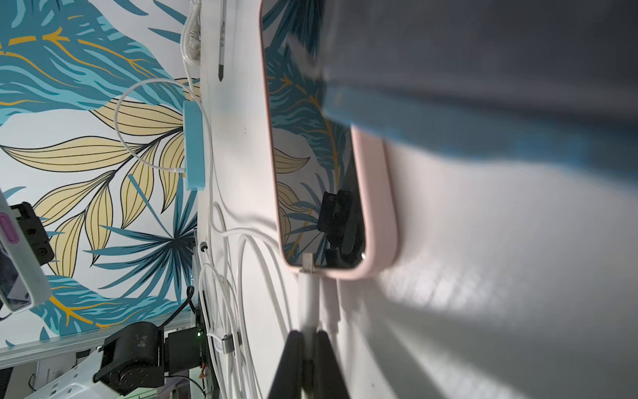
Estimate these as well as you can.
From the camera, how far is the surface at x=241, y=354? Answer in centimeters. 26.7 cm
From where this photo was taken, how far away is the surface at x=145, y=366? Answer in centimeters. 37.4 cm
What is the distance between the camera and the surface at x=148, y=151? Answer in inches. 22.4 in
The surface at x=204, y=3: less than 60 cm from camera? yes
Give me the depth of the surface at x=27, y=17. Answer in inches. 15.8 in
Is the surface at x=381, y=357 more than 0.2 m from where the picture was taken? no
